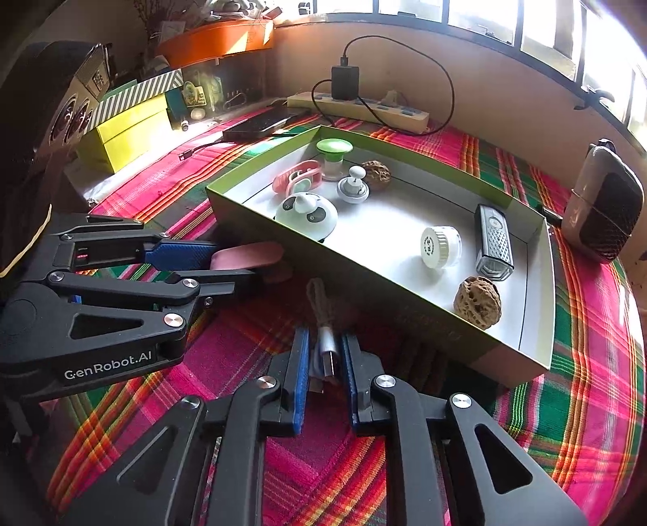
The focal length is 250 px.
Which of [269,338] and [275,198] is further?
[275,198]

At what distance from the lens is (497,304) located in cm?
11.1

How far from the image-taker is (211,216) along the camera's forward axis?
194mm

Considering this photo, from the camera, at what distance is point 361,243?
6.69 inches

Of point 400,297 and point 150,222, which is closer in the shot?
point 400,297

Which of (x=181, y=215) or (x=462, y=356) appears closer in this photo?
(x=462, y=356)

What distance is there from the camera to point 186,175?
0.807 feet

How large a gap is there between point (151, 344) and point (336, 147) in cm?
20.1

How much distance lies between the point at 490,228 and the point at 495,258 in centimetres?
2.9

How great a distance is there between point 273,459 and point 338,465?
3.0 cm

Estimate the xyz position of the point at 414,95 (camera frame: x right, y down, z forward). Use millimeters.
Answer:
(180, -342, 369)

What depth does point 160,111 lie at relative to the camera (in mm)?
312

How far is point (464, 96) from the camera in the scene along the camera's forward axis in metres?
0.318

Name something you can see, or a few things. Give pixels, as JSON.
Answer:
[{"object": "short cable", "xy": [318, 300]}]

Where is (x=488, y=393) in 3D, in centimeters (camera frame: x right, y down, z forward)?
(9.3, 6.8, 10.3)

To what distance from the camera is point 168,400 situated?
103 mm

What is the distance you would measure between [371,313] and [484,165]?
0.306 meters

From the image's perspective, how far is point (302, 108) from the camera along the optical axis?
0.373 m
